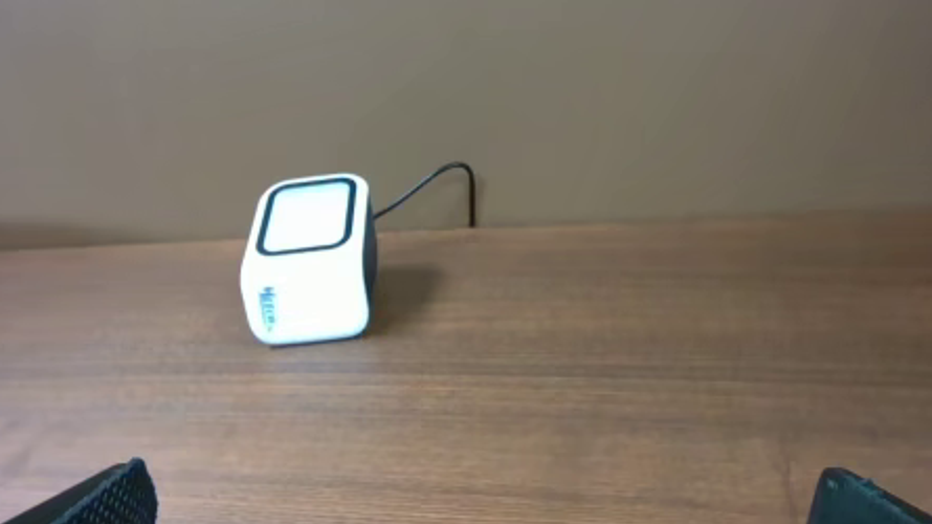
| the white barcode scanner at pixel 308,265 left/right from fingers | Left by 12.4 cm |
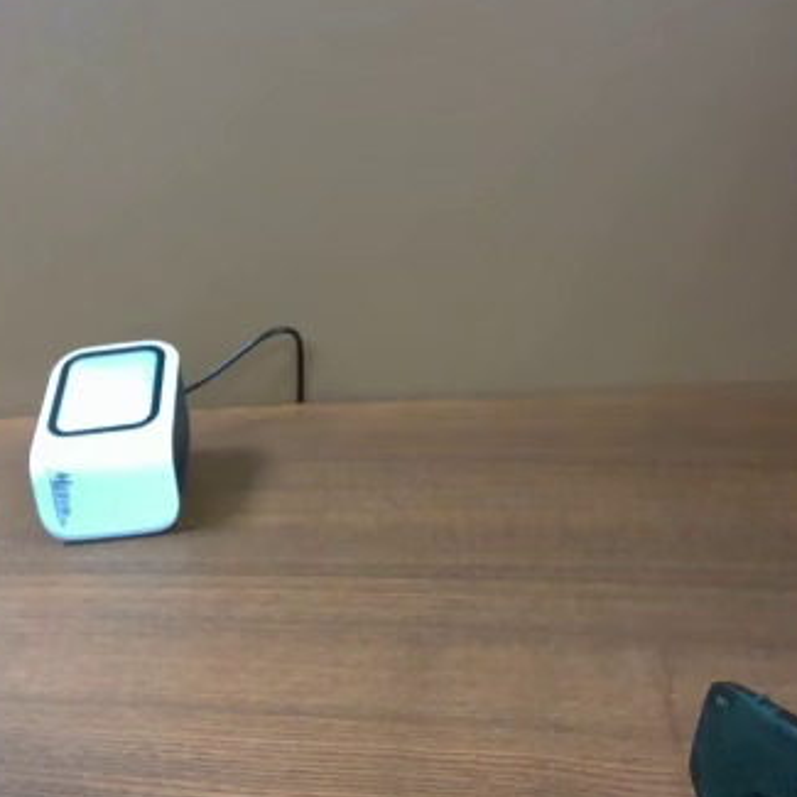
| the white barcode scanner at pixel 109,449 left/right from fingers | Left by 12.4 cm |
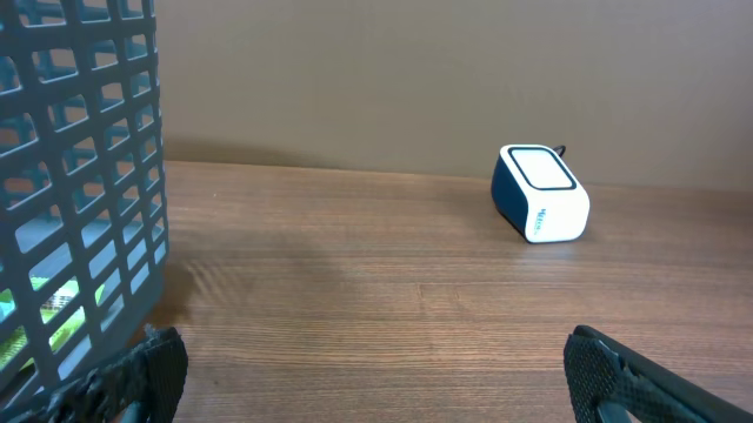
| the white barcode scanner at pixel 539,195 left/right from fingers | Right by 19.4 cm |
